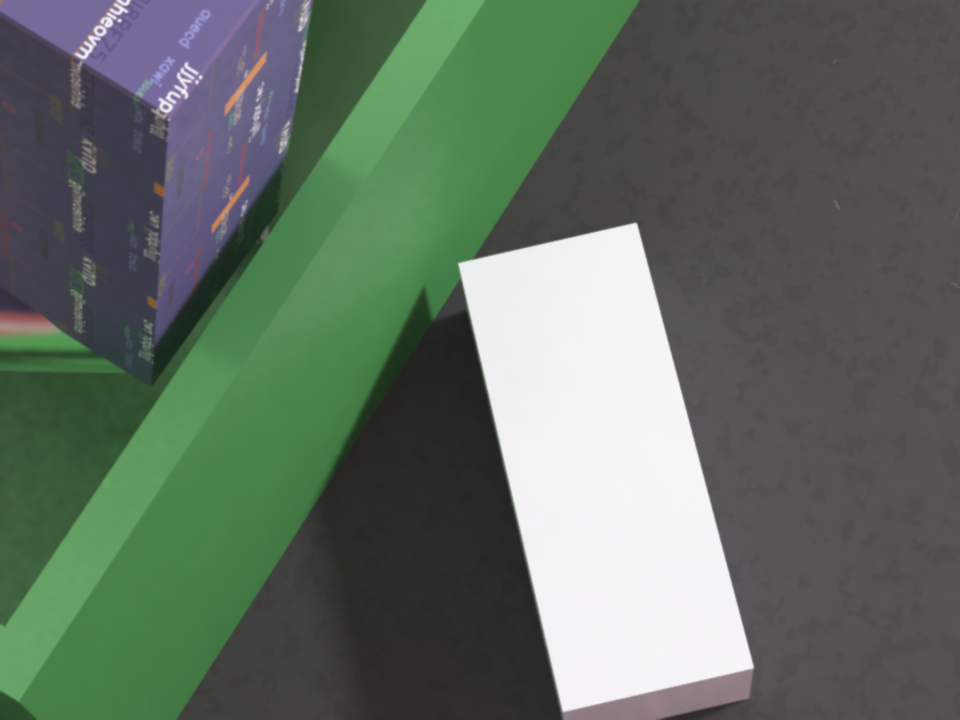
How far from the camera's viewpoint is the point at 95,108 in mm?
512

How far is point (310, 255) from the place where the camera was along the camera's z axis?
605mm

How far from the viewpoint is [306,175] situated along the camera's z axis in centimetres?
74.2

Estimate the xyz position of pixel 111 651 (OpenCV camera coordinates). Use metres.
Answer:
(-0.090, 0.071, 0.612)

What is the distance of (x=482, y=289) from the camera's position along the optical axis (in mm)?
691

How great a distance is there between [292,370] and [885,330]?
0.18m

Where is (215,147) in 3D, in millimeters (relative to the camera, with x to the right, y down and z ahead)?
(-58, -46, 549)

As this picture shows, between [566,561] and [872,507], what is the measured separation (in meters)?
0.09

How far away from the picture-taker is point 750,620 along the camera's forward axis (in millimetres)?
689

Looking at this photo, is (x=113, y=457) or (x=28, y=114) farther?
(x=113, y=457)

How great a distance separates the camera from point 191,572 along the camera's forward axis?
2.094 ft

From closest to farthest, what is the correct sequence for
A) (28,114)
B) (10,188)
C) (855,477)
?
(28,114) → (10,188) → (855,477)

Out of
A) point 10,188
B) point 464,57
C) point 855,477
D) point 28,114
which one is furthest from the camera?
point 855,477

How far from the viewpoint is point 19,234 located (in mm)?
597

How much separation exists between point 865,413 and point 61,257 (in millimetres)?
239

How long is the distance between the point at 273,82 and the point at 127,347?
0.298 feet

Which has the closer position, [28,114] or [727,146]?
[28,114]

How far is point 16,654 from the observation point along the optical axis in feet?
1.89

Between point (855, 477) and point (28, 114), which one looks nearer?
point (28, 114)

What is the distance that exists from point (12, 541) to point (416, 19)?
0.20 m

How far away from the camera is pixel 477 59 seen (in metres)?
0.64

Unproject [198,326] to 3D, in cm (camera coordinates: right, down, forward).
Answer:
(-8.1, -1.0, 72.7)

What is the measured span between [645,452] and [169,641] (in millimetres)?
135
